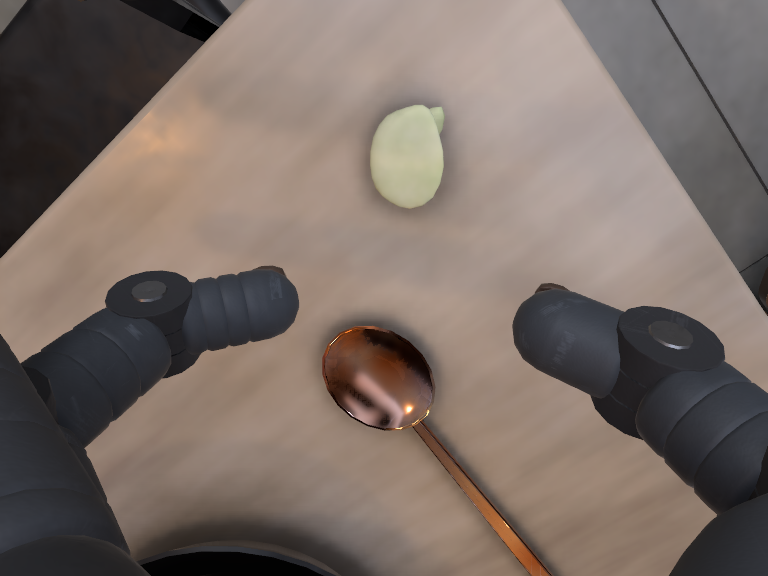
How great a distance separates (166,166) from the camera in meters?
0.195

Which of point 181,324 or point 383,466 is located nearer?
point 181,324

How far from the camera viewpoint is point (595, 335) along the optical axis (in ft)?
0.353

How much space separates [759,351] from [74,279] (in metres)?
0.272

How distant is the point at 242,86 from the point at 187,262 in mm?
69

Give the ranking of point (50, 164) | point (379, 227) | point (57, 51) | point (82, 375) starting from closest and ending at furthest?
point (82, 375), point (379, 227), point (57, 51), point (50, 164)

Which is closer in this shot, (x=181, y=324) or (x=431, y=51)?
(x=181, y=324)

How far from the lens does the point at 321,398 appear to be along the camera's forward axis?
0.760 ft

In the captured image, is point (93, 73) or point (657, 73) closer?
point (93, 73)

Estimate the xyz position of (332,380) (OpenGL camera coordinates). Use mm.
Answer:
(-21, -38, -222)

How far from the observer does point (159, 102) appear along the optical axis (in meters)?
0.187

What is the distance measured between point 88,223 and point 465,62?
0.486 ft

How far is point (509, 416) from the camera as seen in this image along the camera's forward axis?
0.233 m

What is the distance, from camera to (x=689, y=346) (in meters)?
0.102

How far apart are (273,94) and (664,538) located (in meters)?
0.260

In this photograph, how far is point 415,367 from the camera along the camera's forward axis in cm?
22.1

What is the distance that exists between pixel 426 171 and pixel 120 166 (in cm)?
11.0

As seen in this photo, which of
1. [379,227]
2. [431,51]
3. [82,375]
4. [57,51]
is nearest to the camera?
[82,375]

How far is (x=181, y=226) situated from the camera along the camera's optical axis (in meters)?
0.204

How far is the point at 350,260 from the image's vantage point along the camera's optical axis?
0.207 m

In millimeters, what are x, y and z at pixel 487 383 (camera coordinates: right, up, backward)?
(43, -40, -227)

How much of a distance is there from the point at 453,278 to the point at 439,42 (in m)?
0.083

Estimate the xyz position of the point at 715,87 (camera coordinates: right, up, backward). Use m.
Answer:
(0.520, 0.315, -0.858)
